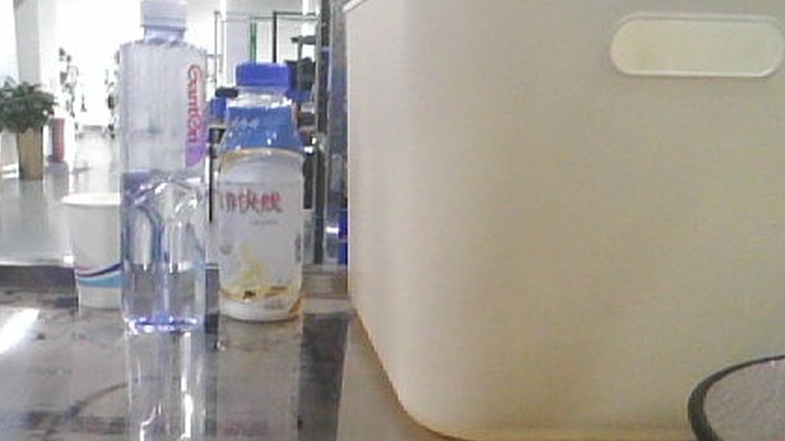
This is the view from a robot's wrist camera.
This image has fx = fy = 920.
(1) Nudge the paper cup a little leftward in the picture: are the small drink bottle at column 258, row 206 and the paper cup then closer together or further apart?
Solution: further apart
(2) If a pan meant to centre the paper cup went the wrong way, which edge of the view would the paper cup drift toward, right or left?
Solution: left
